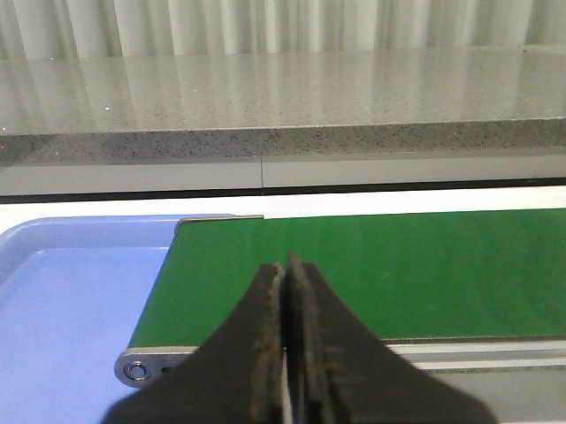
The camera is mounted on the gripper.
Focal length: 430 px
Input: Which is closer: the spot at pixel (355, 335), the spot at pixel (419, 208)?
Output: spot at pixel (355, 335)
Input: Which is closer: the spot at pixel (158, 243), the spot at pixel (74, 129)?
Output: spot at pixel (158, 243)
Input: Which is closer: the spot at pixel (76, 54), the spot at pixel (323, 217)?
Output: spot at pixel (323, 217)
Input: What's the distance from my viewpoint to the spot at pixel (220, 245), in centimeters? Digits only.
Output: 35.4
Input: how far the spot at pixel (419, 208) from the spot at pixel (74, 129)
Give it in centimeters. Digits only.
Output: 44.7
